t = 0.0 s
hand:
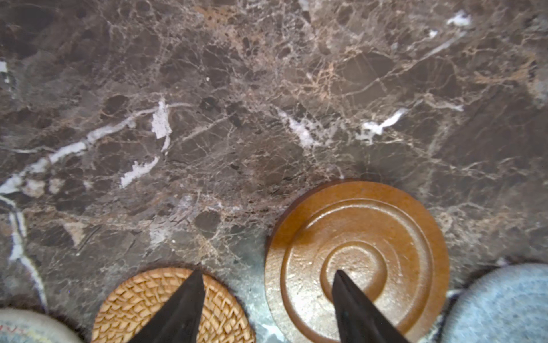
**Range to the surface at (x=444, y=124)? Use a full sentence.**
The distance between the lens and the surface at (x=444, y=124) is 11.6 cm.

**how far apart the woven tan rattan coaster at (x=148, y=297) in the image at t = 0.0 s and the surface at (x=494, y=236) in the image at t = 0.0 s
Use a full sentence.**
From the woven tan rattan coaster at (x=148, y=297) in the image at t = 0.0 s to the surface at (x=494, y=236) in the image at t = 0.0 s it is 22.3 cm.

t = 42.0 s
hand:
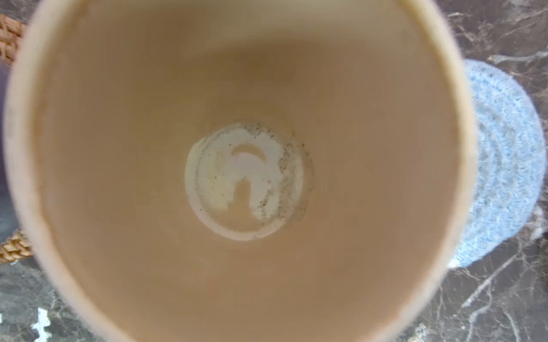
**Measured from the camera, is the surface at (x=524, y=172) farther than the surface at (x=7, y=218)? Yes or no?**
yes

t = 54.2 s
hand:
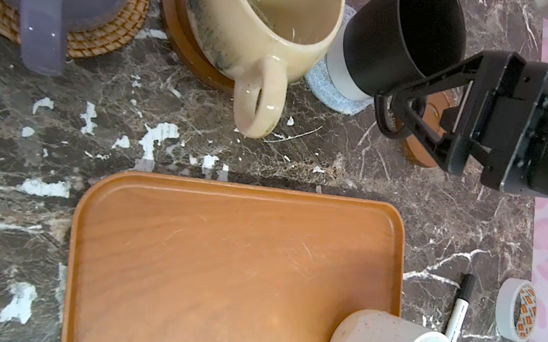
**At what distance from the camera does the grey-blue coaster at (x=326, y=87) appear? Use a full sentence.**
The camera depth at the grey-blue coaster at (x=326, y=87) is 33.7 cm.

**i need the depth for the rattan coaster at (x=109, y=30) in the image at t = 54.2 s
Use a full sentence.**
The rattan coaster at (x=109, y=30) in the image at t = 54.2 s is at a depth of 25.8 cm.

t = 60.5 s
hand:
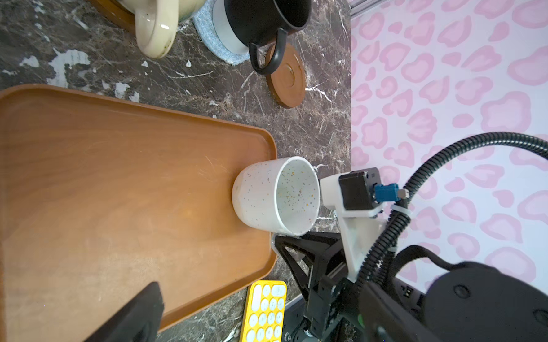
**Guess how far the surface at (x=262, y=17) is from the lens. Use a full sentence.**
The camera sees the surface at (x=262, y=17) at a depth of 23.0 cm.

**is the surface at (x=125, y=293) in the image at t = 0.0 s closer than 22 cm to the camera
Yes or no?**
yes

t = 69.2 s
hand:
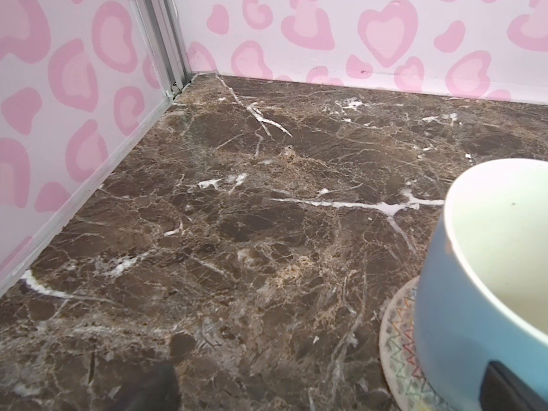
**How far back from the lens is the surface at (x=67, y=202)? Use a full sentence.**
The camera sees the surface at (x=67, y=202) at a depth of 37.5 cm.

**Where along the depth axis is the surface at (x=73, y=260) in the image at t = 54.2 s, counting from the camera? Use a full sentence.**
From the lens, the surface at (x=73, y=260) in the image at t = 54.2 s is about 22.8 cm away.

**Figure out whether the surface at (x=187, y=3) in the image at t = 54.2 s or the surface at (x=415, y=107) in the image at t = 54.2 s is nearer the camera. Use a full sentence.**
Checking the surface at (x=415, y=107) in the image at t = 54.2 s against the surface at (x=187, y=3) in the image at t = 54.2 s, the one with less depth is the surface at (x=187, y=3) in the image at t = 54.2 s.

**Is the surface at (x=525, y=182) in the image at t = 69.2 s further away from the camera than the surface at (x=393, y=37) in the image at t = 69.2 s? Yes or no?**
no

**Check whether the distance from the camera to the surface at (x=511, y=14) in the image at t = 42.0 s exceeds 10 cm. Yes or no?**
yes

